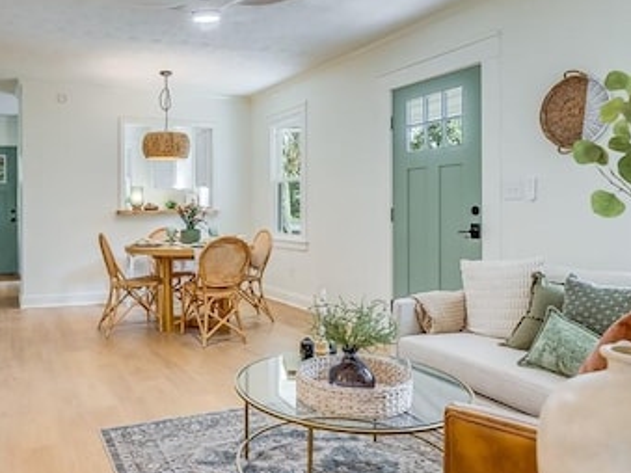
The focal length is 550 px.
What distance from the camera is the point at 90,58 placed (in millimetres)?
4719

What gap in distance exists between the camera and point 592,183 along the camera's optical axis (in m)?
3.18

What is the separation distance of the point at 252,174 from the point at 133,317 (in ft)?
8.11

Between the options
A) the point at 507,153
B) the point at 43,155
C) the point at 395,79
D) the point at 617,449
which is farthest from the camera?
the point at 43,155

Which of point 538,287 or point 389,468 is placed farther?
point 538,287

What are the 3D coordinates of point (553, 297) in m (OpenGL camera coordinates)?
(1.06, -0.27, -2.75)

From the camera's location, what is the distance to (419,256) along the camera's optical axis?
4.39 m

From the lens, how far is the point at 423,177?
4.35 meters

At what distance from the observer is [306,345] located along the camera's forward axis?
236 centimetres

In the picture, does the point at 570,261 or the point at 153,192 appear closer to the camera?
the point at 570,261

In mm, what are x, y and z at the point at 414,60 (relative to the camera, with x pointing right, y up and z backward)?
(722, 1354, -4323)

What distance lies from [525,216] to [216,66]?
3180 mm

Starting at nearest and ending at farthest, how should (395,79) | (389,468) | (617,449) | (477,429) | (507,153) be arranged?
(617,449), (477,429), (389,468), (507,153), (395,79)

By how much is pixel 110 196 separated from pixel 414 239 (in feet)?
11.4

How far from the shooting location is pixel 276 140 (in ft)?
21.0

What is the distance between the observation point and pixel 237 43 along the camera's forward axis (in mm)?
4526

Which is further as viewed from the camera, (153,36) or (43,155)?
(43,155)

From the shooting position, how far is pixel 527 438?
1268mm

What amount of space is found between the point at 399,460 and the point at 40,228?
468cm

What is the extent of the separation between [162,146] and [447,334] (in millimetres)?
3468

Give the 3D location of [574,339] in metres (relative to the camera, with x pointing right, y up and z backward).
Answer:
(0.99, -0.40, -2.38)

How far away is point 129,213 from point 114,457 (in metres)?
4.14

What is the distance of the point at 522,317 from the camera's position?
2861 mm
